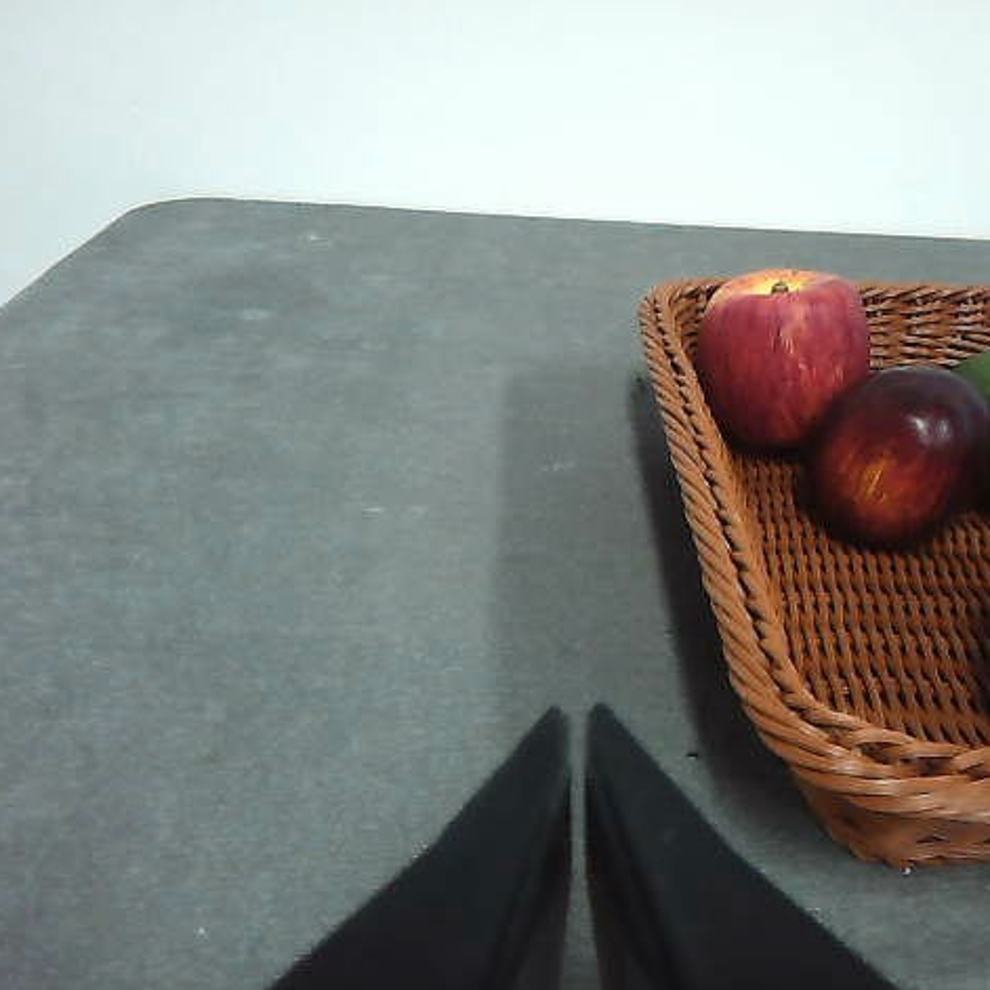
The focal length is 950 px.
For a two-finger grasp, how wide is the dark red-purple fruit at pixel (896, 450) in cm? 6.8
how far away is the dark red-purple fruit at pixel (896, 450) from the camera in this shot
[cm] 32.1
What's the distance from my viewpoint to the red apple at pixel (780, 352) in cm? 36.4
